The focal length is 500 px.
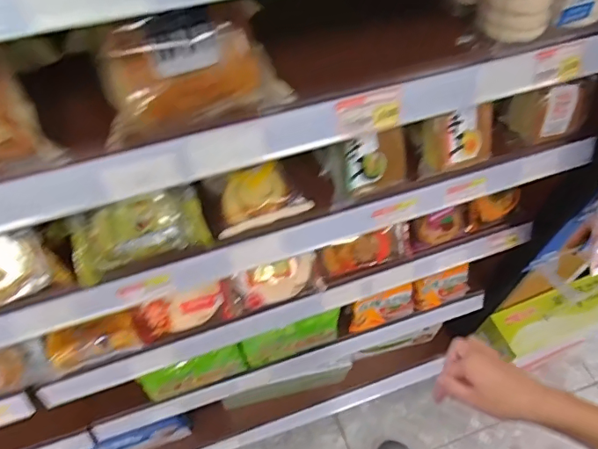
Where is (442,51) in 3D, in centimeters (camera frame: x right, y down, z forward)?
(15.0, -18.0, 52.5)

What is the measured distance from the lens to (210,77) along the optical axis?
0.432 m

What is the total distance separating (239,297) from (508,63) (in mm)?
517

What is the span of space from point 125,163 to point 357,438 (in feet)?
4.027

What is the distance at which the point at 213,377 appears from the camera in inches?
38.30

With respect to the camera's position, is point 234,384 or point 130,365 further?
point 234,384

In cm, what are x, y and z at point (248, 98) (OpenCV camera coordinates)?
(-4.5, -11.3, 45.8)

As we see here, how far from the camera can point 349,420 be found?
56.35 inches

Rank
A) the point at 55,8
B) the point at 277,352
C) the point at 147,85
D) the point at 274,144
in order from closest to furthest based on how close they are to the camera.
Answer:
the point at 55,8 < the point at 147,85 < the point at 274,144 < the point at 277,352

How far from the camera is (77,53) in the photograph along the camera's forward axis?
1.501 feet

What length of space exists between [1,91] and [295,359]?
0.826 metres

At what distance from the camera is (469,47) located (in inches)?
21.02

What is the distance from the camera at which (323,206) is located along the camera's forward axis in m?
0.648

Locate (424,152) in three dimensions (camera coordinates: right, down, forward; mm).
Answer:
(172, -99, 687)

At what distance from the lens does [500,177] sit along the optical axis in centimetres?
72.5

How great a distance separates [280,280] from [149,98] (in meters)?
0.441

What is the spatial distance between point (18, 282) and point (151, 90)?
0.280 metres

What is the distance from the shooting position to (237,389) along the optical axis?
105.3cm

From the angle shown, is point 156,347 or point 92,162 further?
point 156,347

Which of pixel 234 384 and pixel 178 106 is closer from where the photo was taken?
pixel 178 106

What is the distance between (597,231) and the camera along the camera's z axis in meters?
0.766

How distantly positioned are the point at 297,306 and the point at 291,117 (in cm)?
43.5

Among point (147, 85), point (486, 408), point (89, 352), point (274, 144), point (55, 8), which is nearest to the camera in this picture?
point (55, 8)
